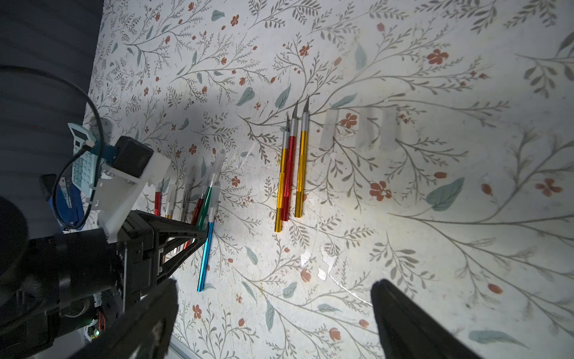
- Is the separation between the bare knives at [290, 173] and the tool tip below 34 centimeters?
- Yes.
